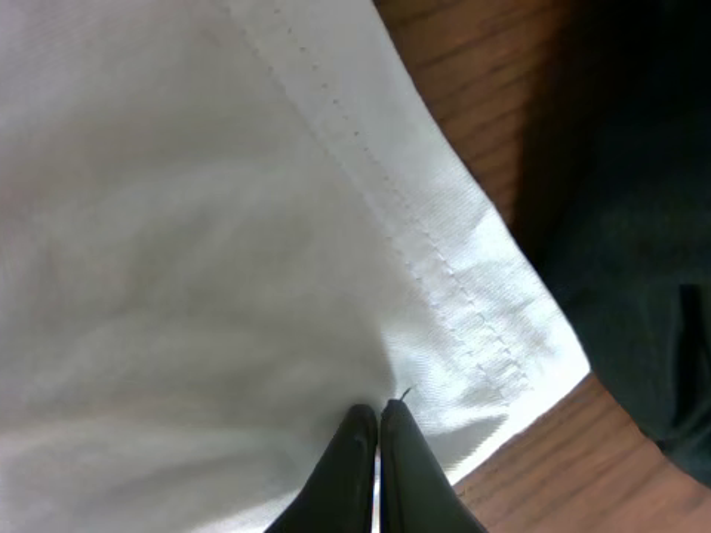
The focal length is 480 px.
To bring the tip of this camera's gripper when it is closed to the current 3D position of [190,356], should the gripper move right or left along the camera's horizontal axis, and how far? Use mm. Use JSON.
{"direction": "left", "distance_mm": 33}

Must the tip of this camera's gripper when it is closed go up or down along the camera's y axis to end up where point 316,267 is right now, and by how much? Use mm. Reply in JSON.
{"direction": "up", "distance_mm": 34}

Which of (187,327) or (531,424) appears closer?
(187,327)

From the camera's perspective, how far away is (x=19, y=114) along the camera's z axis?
0.232 feet

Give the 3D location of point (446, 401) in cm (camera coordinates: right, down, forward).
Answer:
(1.9, 2.8, 10.0)

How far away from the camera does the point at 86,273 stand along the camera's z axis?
7.8 cm

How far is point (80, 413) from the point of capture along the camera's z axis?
8.3cm

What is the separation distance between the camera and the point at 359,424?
0.269 ft

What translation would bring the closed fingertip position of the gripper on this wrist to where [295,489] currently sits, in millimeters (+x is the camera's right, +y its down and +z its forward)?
(-16, 10, 2)

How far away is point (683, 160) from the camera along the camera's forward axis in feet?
0.24

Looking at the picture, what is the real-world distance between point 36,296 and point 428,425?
2.99 inches

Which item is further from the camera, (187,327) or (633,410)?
(633,410)

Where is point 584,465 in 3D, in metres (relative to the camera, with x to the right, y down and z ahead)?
(0.060, 0.052, 0.122)

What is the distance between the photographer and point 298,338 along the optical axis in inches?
3.53

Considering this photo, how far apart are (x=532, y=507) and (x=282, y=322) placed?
8.4 cm

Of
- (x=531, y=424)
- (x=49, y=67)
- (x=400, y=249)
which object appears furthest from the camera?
(x=531, y=424)

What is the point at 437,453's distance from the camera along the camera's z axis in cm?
10.4

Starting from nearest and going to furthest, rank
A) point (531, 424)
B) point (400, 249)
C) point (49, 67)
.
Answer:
1. point (49, 67)
2. point (400, 249)
3. point (531, 424)

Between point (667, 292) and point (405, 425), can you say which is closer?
point (405, 425)

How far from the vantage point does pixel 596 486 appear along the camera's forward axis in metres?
0.12

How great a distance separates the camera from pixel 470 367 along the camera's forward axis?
98 millimetres

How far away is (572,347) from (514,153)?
0.04 metres

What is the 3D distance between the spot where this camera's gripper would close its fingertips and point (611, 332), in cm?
5.6

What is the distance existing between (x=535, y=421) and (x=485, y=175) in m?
0.06

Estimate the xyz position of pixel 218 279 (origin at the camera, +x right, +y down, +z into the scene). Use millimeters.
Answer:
(-23, 2, 84)

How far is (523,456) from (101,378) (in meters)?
0.09
